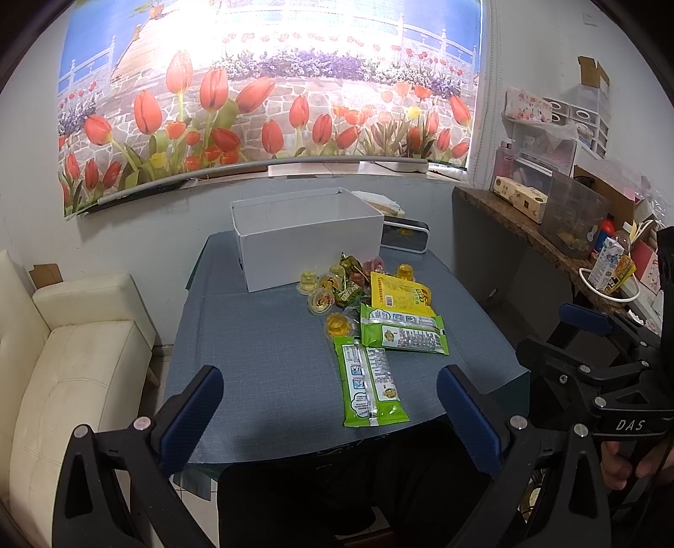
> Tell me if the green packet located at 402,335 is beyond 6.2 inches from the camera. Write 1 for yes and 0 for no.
1
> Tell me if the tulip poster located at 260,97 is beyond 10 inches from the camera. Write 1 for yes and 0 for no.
1
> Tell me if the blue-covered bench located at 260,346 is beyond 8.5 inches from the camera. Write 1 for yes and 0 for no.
1
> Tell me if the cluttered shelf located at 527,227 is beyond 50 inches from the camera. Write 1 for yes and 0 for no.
0
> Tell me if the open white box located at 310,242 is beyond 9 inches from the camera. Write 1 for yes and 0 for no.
1
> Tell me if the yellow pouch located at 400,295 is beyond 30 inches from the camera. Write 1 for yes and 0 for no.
0
